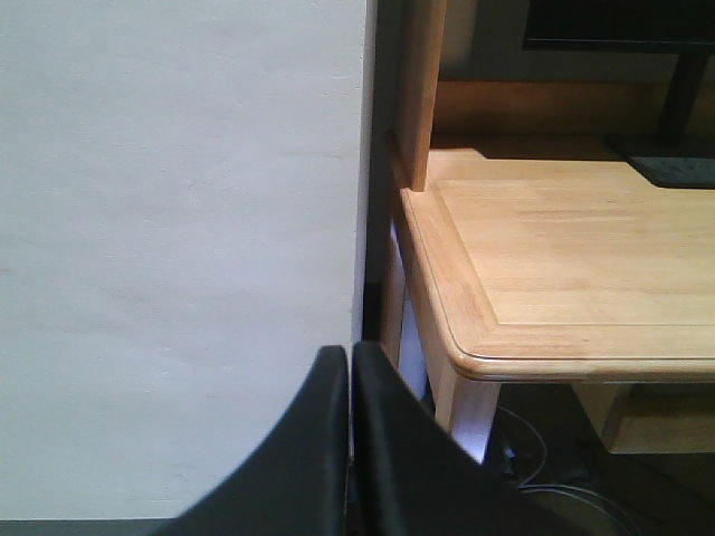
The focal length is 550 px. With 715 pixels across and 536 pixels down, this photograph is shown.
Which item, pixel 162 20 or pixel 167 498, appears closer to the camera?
pixel 162 20

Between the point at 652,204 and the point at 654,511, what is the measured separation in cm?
69.6

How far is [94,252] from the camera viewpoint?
696 mm

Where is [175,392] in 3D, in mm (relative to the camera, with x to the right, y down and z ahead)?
(-234, 205, 775)

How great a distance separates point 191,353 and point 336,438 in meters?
0.704

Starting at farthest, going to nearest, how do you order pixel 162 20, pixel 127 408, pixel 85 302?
pixel 127 408
pixel 85 302
pixel 162 20

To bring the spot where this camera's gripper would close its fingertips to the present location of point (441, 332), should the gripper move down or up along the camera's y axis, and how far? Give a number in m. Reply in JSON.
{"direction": "down", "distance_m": 0.041}

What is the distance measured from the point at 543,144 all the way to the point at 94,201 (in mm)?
618

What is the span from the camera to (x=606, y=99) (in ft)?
2.736

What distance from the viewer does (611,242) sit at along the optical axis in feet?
1.871

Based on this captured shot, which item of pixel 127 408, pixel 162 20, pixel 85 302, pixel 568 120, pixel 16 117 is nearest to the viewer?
pixel 162 20

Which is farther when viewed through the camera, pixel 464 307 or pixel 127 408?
pixel 127 408

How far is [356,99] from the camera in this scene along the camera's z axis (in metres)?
0.604

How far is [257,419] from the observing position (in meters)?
0.816

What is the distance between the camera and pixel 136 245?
2.266 feet

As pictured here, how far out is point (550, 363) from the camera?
0.417 m

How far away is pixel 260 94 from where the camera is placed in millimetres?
599

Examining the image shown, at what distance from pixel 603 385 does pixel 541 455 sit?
73.7cm

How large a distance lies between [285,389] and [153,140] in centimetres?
38.4

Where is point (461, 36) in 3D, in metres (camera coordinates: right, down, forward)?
(0.168, -0.300, 0.798)

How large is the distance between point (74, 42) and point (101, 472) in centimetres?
61.8

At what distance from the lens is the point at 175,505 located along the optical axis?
89.3cm

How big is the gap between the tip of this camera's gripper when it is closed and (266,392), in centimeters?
70.1

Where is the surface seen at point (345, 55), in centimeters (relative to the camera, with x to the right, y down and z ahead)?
(0.1, -19.8, 57.9)

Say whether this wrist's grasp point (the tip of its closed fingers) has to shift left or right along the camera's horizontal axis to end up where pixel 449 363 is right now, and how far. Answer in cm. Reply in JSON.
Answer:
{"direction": "right", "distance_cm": 8.2}

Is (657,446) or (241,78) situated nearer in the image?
(657,446)

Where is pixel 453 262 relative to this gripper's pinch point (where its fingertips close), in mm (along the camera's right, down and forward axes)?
(104, -13, 411)
